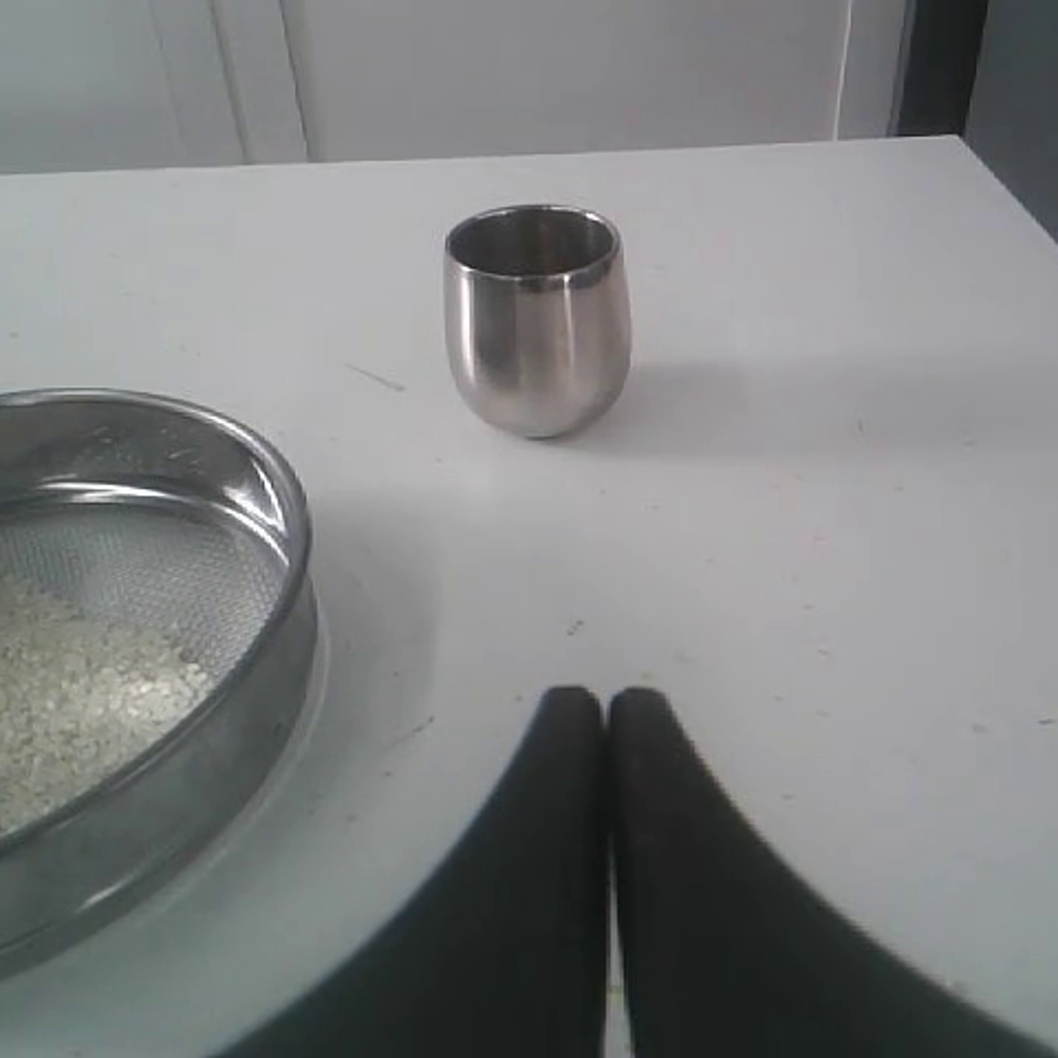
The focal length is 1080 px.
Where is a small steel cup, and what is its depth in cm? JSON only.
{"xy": [536, 285], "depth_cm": 38.9}
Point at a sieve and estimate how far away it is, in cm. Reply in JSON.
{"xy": [139, 508], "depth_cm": 40.3}
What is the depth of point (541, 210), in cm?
43.9
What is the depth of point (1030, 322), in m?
0.506
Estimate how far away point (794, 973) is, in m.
0.068
